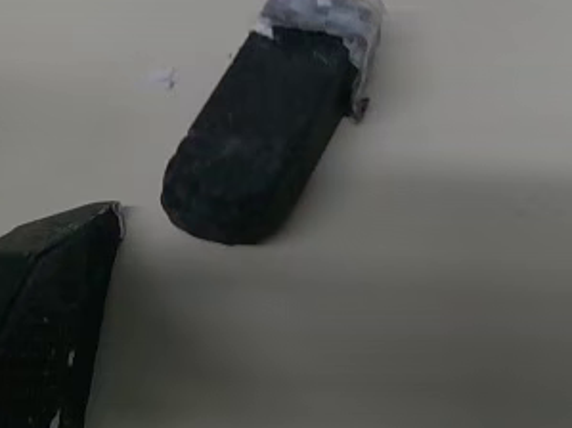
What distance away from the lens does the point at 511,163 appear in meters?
0.10

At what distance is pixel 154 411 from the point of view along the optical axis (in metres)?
0.10

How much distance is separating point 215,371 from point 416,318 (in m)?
0.03

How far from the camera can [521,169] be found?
0.343 ft

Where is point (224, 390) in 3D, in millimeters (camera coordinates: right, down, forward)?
(-8, 22, 97)

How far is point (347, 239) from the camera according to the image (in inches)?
4.08

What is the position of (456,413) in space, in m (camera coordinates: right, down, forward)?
(0.021, 0.024, 0.095)

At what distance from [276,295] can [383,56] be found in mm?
39

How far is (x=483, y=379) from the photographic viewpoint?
0.10 metres

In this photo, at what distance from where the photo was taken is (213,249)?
0.10 metres

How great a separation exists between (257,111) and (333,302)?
2.7cm

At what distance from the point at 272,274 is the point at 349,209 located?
14 millimetres

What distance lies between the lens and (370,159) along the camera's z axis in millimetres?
106

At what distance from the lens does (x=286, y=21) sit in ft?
0.32

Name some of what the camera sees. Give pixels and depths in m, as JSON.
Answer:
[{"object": "small black stub", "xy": [263, 128], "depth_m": 0.093}]
